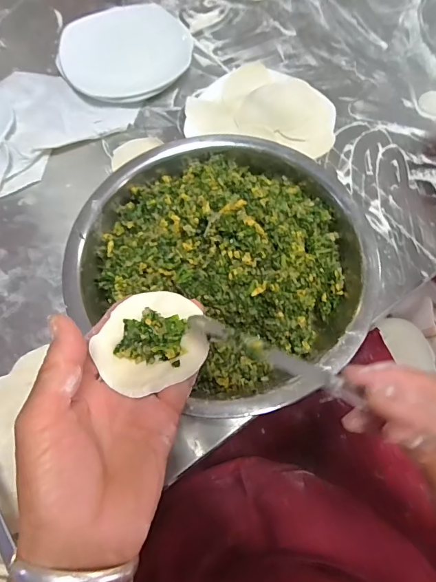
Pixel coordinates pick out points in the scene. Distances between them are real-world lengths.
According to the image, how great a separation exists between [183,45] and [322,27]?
0.743 ft

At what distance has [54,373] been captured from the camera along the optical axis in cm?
20.1

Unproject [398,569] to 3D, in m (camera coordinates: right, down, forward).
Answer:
(0.165, 0.255, 0.365)

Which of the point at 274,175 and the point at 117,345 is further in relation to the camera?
the point at 274,175

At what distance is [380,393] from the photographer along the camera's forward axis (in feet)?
0.664

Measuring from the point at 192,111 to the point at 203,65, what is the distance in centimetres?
12.1

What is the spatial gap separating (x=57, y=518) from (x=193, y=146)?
0.361 metres

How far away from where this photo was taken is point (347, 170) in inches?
20.26

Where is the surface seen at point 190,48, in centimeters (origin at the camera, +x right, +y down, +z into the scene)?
(-4.1, -35.7, 58.6)

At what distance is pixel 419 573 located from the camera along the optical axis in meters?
0.364

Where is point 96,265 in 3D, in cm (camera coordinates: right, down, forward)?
(-12.3, -2.6, 40.2)

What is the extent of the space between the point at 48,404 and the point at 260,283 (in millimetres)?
219

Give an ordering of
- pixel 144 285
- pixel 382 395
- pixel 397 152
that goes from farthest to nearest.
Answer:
pixel 397 152
pixel 144 285
pixel 382 395

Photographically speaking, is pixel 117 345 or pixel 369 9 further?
pixel 369 9

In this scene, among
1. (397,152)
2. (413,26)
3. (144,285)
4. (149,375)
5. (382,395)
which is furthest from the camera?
(413,26)

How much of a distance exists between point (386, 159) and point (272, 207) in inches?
9.72

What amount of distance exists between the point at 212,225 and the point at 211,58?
0.375m

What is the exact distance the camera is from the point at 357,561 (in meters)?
0.370

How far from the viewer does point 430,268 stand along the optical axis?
1.502 ft

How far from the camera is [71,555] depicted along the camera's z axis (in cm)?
17.8

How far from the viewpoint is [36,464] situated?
7.23 inches

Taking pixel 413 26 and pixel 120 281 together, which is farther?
pixel 413 26

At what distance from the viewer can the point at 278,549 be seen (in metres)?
0.381
